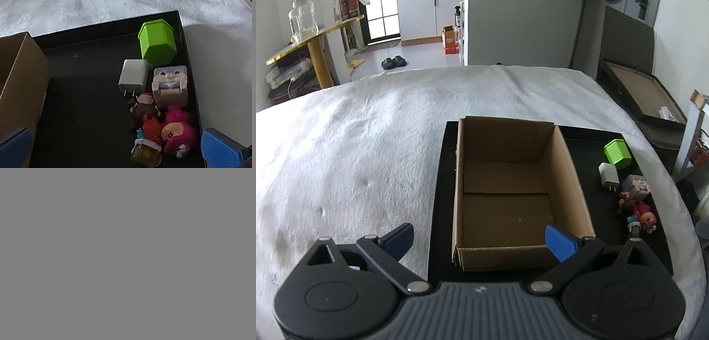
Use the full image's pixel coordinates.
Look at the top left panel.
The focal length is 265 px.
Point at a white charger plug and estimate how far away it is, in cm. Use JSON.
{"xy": [134, 74], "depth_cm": 33.7}
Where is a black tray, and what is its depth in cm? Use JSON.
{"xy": [87, 115], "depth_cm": 32.9}
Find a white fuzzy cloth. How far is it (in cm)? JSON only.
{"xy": [232, 52], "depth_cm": 33.4}
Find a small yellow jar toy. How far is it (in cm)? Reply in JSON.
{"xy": [145, 151], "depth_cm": 25.7}
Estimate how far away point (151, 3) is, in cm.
48.9
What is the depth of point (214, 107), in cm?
28.3
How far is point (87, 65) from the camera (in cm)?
39.9
